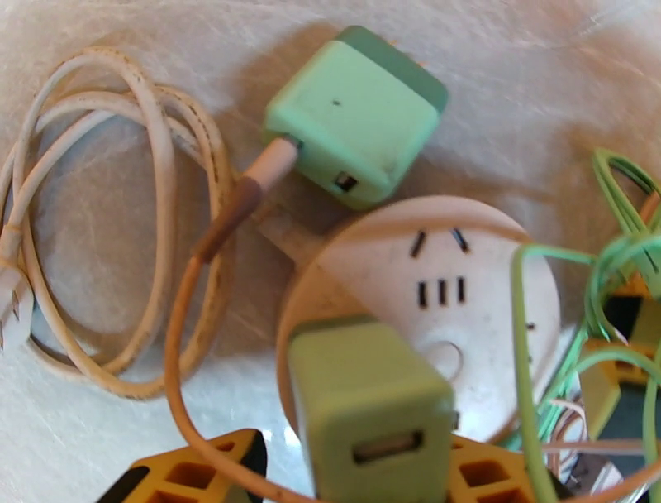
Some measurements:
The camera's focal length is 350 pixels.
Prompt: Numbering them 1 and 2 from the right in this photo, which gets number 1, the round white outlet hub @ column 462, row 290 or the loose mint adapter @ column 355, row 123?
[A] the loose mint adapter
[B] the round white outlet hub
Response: B

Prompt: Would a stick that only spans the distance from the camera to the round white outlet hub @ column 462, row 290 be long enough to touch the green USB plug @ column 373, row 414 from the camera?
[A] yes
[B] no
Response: A

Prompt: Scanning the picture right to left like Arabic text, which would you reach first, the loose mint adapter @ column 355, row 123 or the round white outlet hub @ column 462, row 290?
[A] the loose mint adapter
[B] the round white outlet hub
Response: B

